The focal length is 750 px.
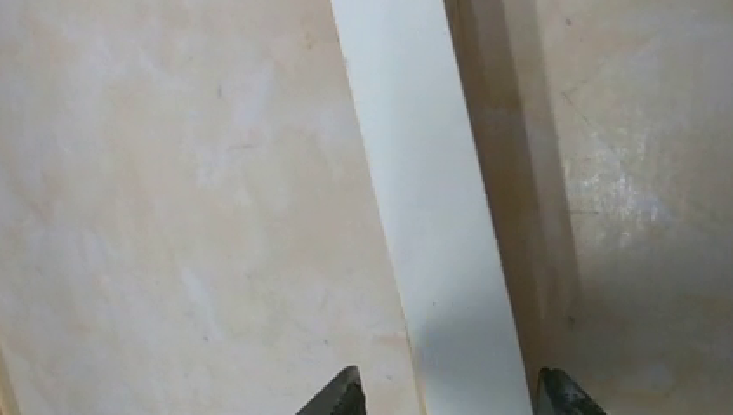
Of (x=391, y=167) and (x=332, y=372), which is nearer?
(x=391, y=167)

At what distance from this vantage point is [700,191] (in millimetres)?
120

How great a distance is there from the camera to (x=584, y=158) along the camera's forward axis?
0.442 feet

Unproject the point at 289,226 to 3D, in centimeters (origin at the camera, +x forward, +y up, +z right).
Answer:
(20.1, -0.5, -2.0)

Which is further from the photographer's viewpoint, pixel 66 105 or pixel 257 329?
pixel 66 105

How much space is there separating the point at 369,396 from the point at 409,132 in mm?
74

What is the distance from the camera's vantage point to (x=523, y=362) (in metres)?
0.150

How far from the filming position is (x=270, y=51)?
19.1cm

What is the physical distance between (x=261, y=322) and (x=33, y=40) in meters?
0.139

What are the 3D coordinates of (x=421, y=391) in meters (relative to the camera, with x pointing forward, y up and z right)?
(0.166, -0.042, 0.012)

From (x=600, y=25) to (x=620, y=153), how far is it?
2.2 cm

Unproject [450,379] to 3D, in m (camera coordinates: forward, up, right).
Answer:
(0.160, -0.038, 0.019)

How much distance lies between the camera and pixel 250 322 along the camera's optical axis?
22.4 cm

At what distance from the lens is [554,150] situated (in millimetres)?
139

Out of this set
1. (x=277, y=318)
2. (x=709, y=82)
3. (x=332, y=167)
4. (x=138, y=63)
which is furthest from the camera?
(x=138, y=63)

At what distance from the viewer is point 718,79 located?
0.377 feet

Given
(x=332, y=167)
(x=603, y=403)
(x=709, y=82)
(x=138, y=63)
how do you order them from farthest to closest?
(x=138, y=63) → (x=332, y=167) → (x=603, y=403) → (x=709, y=82)

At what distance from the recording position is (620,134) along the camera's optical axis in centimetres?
12.9

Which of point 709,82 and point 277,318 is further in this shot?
point 277,318

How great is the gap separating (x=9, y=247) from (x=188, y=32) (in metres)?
0.182

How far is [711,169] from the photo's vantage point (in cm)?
11.8

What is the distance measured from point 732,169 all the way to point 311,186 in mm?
104

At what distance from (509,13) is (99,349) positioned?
22.8 centimetres
